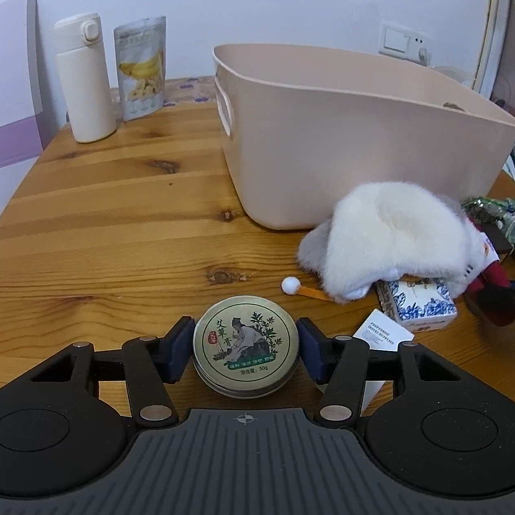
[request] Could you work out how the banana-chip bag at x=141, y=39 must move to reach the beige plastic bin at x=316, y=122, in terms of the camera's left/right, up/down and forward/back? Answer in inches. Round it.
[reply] 8 right / 9 down / 7 back
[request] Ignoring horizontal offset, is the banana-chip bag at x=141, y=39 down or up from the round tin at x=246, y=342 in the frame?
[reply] up
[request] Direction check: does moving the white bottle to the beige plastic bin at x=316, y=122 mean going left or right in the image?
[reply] right
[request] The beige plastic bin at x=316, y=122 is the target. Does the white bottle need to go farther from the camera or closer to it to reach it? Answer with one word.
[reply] closer
